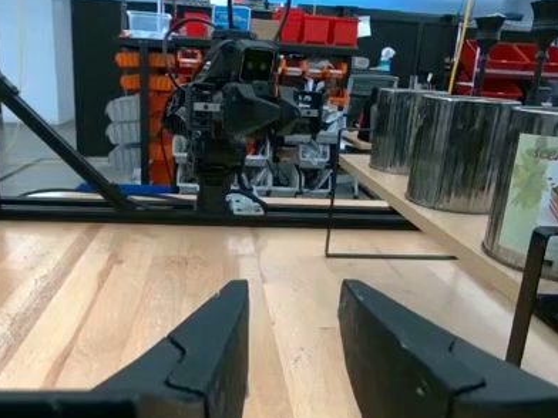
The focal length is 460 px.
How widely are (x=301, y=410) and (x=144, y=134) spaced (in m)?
2.41

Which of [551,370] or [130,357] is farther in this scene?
[551,370]

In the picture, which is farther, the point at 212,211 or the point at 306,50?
the point at 306,50

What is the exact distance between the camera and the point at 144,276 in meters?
0.55

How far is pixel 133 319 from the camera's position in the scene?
458 millimetres

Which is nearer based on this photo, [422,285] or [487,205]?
[487,205]

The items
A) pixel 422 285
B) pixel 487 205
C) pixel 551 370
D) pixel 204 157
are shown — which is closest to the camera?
pixel 487 205

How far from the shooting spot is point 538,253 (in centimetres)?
24.1

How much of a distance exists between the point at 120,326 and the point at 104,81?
383.2cm

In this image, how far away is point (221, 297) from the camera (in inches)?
3.66

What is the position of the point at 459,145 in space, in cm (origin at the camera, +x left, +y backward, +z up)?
(-14.0, -37.1, 4.9)

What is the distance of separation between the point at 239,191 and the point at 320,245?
0.19 m

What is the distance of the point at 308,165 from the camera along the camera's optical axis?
2402mm

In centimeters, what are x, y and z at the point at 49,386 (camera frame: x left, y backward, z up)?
(18.5, -35.1, -14.2)

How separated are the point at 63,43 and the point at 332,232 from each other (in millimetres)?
4399

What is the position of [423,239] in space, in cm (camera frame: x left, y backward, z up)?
(-23.3, -76.6, -5.0)

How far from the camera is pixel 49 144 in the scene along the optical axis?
26.54 inches

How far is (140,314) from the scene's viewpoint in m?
0.47

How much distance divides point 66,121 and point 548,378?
4748mm

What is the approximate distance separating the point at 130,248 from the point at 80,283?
0.400ft

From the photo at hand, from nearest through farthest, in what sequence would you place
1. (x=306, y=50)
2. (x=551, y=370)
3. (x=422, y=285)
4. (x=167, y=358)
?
(x=167, y=358) → (x=551, y=370) → (x=422, y=285) → (x=306, y=50)

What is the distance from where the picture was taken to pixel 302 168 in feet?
7.95

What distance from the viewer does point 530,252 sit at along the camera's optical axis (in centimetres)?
24.5
